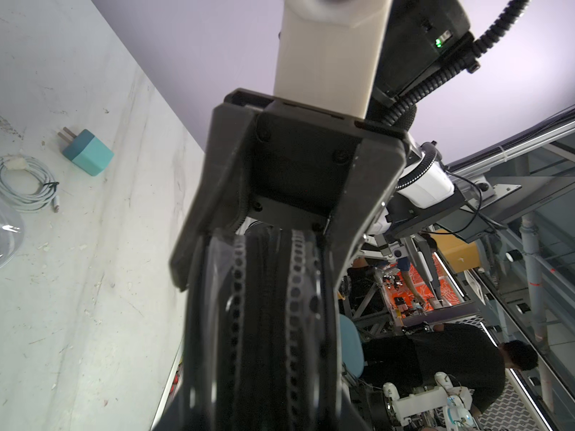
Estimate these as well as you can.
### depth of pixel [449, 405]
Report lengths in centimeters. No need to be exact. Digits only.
76

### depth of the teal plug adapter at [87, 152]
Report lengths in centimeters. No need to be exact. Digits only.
29

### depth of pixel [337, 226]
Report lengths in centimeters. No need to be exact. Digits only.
9

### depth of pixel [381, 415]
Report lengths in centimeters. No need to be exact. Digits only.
87

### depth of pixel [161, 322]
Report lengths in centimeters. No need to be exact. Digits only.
33

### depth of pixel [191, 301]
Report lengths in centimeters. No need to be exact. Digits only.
6

